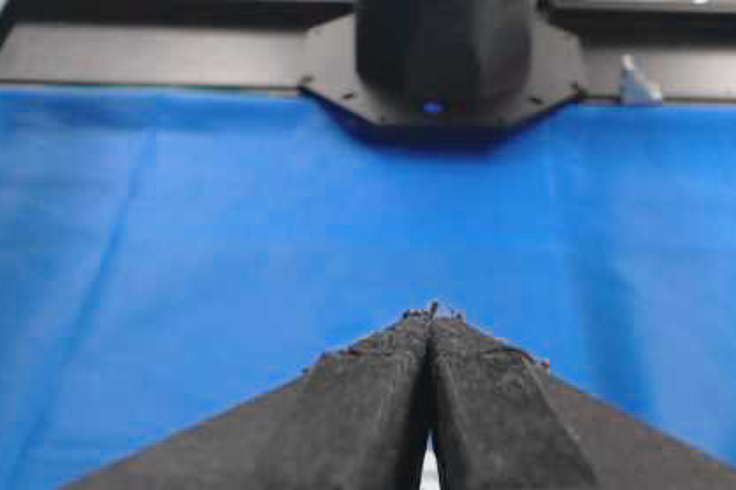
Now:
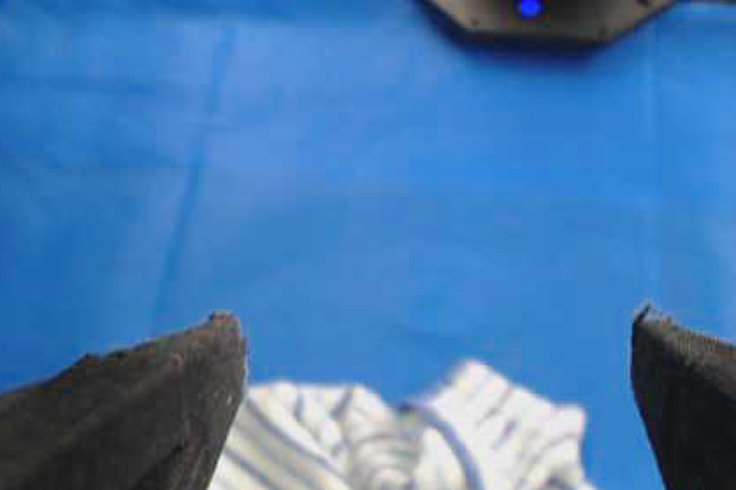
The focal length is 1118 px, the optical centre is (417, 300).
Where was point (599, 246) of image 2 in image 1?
[511, 276]
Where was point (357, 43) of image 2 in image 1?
[273, 144]
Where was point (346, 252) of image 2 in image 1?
[265, 290]
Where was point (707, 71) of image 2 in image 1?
[599, 153]
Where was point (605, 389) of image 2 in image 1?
hidden
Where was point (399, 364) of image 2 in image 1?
hidden
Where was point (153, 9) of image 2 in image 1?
[81, 128]
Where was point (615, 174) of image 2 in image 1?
[521, 226]
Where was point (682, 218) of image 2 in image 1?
[588, 254]
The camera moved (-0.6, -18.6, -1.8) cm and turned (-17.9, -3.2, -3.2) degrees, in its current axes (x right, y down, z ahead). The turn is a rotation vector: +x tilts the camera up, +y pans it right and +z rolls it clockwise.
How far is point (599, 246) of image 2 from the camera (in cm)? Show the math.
Same point in image 1: (511, 276)
Lens distortion: small
With the camera's turn undone = (511, 276) rotated by (17.9, 3.2, 3.2) degrees = (594, -81)
Shift in y = -81 - 246 = -327 px
Pixels from centre = -81 - 300 = -381 px
Depth = (focal length * move down - pixels from centre * move ahead) / shift = (1118 * (-18.6) - (-381) * (-1.8)) / (-327) = (-20794.8 - 685.8) / (-327) = -21480.6 / (-327) = 65.7 cm
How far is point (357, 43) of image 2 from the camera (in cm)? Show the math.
Same point in image 1: (273, 144)
Lens distortion: small
With the camera's turn undone = (273, 144) rotated by (17.9, 3.2, 3.2) degrees = (345, -246)
Shift in y = -246 - 43 = -289 px
Pixels from centre = -246 - 300 = -546 px
Depth = (focal length * move down - pixels from centre * move ahead) / shift = (1118 * (-18.6) - (-546) * (-1.8)) / (-289) = (-20794.8 - 982.8) / (-289) = -21777.6 / (-289) = 75.4 cm
